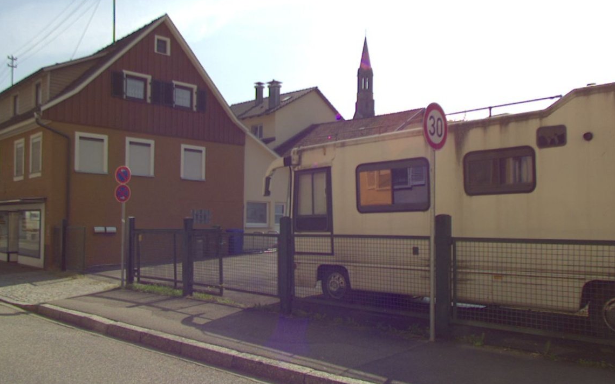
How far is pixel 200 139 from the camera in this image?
2258 cm

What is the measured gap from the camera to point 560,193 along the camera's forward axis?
7079 millimetres

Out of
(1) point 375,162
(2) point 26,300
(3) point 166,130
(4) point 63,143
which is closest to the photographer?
(1) point 375,162

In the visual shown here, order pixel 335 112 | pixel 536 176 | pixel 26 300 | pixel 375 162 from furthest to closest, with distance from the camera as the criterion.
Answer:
pixel 335 112 > pixel 26 300 > pixel 375 162 > pixel 536 176

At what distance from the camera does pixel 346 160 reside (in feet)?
30.9

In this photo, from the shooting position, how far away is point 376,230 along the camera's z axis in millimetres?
9007

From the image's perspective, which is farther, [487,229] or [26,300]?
[26,300]

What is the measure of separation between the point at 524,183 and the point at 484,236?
901 millimetres

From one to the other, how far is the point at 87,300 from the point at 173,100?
12446 mm

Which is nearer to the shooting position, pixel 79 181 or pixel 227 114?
pixel 79 181

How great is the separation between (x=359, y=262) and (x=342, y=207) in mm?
976

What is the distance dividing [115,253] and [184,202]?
353 cm

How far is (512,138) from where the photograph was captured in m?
7.52

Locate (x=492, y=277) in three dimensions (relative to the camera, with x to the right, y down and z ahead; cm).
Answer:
(261, 118, 771)

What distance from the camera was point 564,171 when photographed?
278 inches

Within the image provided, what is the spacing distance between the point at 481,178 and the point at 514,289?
5.21 ft

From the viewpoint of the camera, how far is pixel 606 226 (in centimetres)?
672

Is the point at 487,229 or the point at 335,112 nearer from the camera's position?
the point at 487,229

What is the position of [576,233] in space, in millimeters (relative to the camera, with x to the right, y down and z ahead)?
(3399, 521, 6963)

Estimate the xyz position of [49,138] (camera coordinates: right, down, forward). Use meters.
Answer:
(-8.87, -1.77, 18.16)

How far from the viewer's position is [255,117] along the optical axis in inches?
1556

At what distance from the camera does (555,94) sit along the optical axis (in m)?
7.19

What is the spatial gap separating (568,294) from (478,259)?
1254 millimetres
